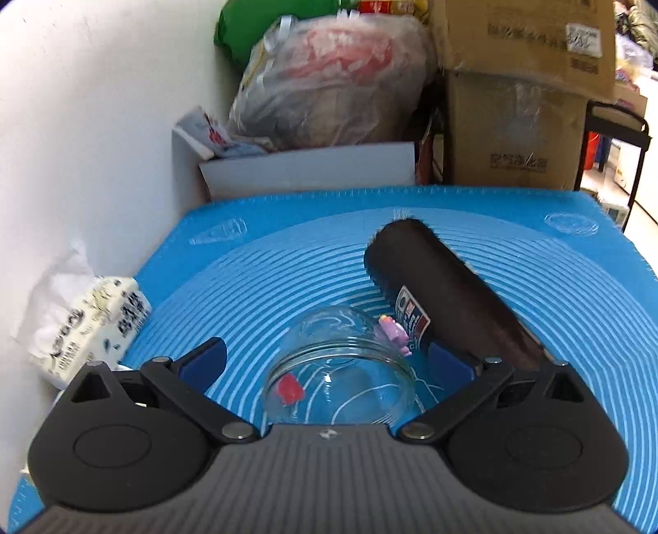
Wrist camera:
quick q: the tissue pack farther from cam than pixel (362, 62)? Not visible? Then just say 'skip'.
no
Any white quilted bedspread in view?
no
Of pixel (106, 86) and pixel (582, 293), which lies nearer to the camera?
pixel (582, 293)
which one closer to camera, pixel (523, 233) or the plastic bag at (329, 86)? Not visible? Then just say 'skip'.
pixel (523, 233)
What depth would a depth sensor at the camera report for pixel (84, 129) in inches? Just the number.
10.0
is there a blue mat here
yes
